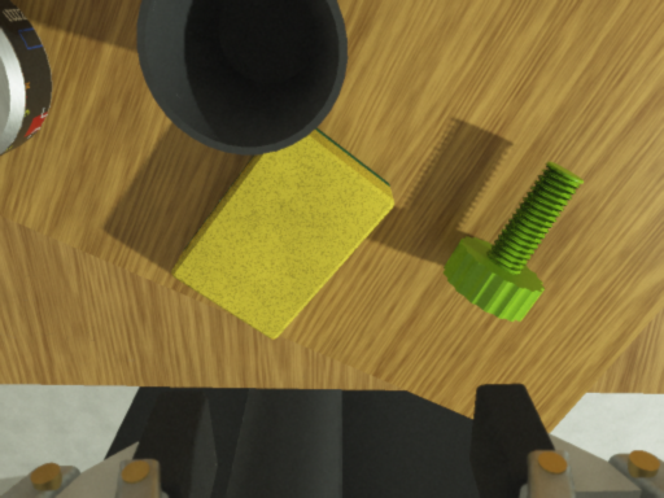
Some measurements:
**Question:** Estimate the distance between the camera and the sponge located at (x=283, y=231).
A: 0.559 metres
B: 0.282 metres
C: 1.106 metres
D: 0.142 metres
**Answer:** B

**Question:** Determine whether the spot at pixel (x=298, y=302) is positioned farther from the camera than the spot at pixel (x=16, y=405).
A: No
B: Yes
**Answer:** A

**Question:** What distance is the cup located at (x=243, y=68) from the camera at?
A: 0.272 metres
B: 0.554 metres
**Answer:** A

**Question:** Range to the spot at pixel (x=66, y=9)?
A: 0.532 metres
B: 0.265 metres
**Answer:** B

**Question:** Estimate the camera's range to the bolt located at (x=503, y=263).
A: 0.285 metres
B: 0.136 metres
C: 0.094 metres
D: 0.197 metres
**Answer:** A

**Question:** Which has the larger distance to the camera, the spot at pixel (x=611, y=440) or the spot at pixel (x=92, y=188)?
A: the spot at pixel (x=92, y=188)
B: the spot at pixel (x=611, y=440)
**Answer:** B

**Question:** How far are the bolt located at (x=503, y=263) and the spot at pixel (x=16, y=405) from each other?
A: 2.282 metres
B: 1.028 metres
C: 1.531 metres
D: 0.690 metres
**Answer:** C

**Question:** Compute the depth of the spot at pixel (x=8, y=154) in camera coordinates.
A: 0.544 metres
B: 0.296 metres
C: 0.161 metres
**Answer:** B

